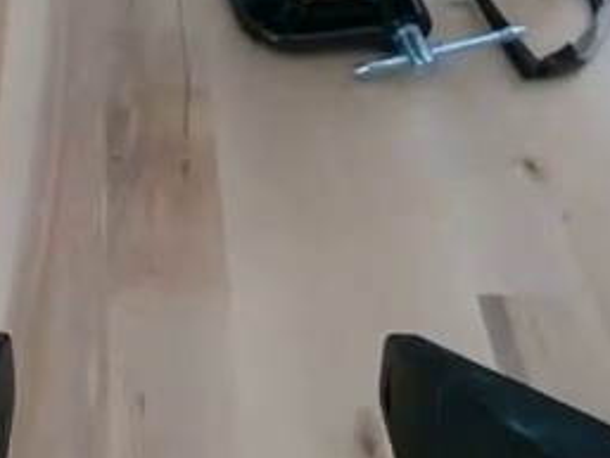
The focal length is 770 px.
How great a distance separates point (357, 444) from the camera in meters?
0.256

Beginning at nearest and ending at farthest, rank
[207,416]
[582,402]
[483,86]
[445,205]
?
[207,416]
[582,402]
[445,205]
[483,86]

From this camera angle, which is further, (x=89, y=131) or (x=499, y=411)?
(x=89, y=131)

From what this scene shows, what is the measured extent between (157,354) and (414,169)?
0.132 meters

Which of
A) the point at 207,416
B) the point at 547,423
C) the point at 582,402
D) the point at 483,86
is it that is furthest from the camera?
the point at 483,86

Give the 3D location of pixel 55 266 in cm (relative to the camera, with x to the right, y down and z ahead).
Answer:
(-8.8, 1.4, 26.2)

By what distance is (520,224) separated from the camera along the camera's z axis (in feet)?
1.054

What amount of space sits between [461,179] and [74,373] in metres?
0.172

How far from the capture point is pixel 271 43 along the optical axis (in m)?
0.340

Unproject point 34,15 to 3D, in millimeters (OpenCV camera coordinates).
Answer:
(-119, -95, 324)

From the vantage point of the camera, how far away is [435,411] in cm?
9.7

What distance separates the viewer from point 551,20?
39.4cm

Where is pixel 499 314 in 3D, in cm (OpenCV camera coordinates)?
(6.6, 3.0, 29.6)

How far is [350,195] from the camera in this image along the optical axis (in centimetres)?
31.0

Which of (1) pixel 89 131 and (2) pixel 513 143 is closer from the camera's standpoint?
(1) pixel 89 131

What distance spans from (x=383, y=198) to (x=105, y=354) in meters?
0.126

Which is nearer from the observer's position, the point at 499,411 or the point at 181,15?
the point at 499,411

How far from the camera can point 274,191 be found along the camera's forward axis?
30.2 centimetres

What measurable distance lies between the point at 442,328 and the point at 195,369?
0.089m

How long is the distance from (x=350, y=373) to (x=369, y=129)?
0.359 feet

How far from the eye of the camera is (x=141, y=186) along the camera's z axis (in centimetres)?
28.9

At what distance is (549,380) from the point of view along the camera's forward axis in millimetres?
287

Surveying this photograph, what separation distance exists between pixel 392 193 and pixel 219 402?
0.112 m
